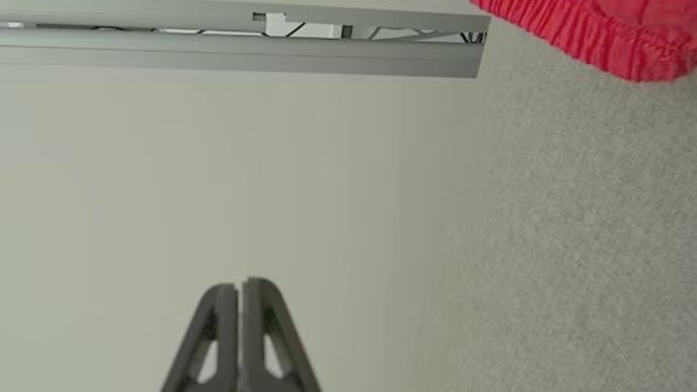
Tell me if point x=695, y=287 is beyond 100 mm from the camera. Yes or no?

yes

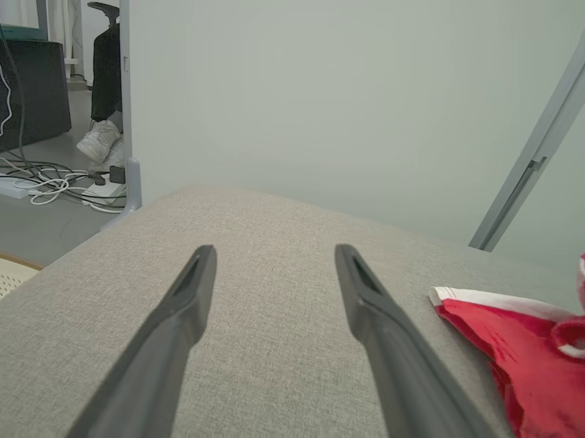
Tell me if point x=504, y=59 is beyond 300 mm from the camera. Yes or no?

yes

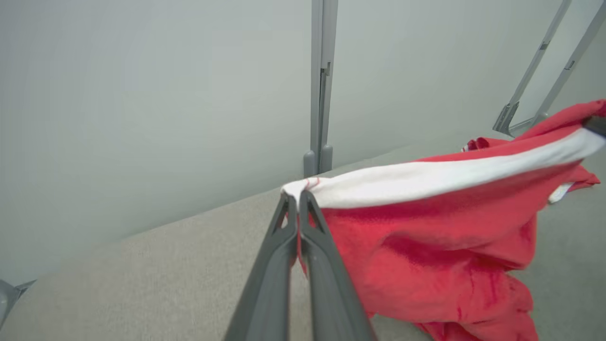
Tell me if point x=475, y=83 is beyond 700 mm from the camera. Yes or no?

yes

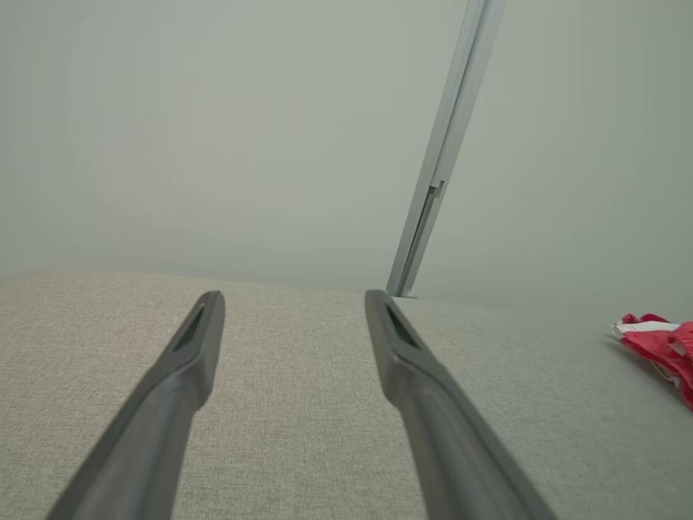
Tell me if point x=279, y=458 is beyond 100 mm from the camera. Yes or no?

yes

